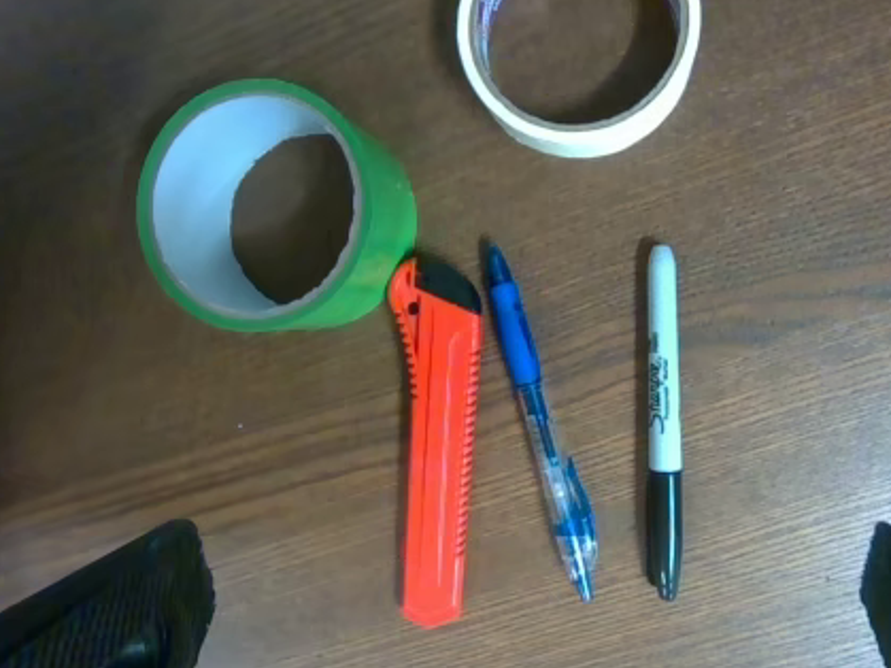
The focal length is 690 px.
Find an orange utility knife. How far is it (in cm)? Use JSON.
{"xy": [432, 294], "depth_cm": 27.0}
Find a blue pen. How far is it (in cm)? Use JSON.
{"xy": [564, 496], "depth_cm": 27.1}
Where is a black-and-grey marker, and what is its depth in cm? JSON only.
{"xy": [664, 379], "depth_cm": 26.4}
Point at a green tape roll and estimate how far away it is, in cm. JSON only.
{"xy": [254, 113], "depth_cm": 26.0}
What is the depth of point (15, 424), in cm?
30.9
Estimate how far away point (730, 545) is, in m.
0.271
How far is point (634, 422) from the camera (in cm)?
27.6
